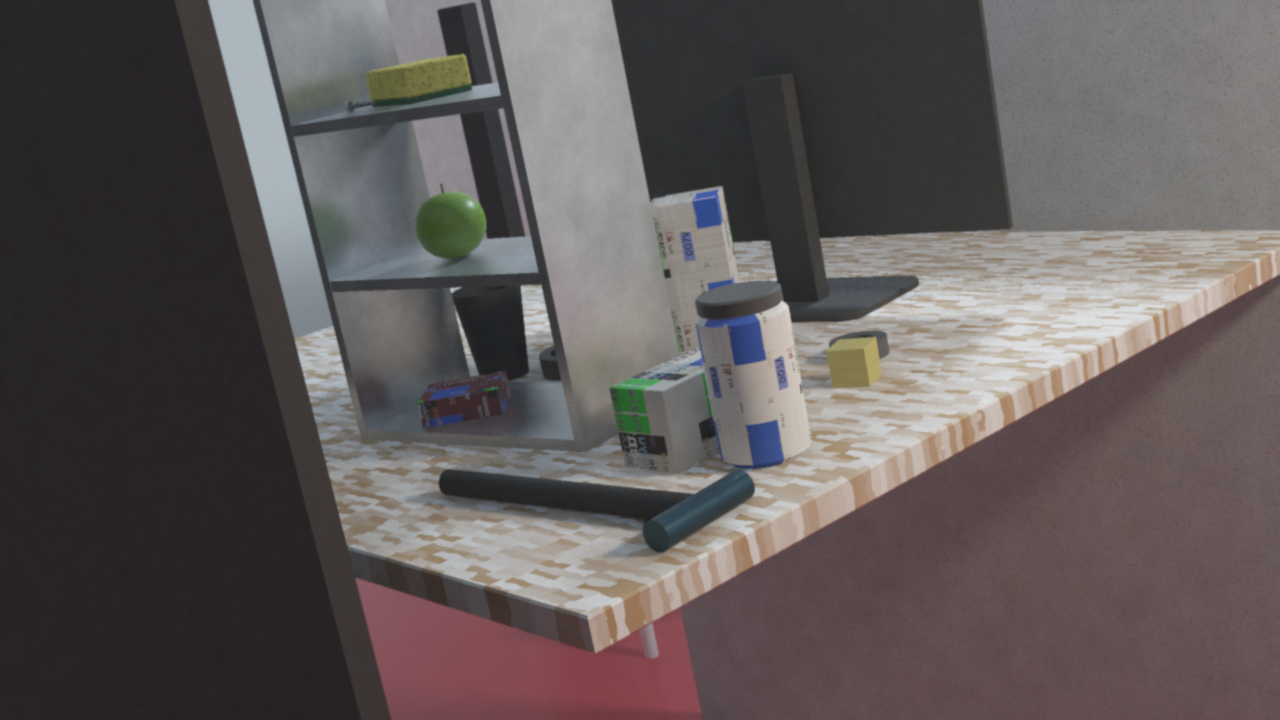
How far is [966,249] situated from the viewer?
6.651 feet

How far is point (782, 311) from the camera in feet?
4.315

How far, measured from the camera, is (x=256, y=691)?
108.4 cm

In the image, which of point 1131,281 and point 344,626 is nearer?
point 344,626

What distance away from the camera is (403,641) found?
359.5cm

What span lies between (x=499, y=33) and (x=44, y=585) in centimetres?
63.7

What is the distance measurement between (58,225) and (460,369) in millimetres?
729

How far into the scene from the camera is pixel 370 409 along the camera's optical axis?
66.19 inches

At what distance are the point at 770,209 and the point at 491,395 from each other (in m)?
0.447

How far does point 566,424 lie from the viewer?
1.544m

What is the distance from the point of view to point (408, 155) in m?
1.722

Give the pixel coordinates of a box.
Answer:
[665,416]

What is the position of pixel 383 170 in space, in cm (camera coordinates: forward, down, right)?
(169.4, -20.7, -28.0)

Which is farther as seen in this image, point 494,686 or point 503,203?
point 503,203

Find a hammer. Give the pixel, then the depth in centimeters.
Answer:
(611, 500), 127.4 centimeters

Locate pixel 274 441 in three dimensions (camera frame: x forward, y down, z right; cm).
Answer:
(93.9, 4.9, -22.1)

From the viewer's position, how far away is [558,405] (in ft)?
5.316

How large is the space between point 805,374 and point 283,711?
2.345 ft

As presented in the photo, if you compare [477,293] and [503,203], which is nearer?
[477,293]
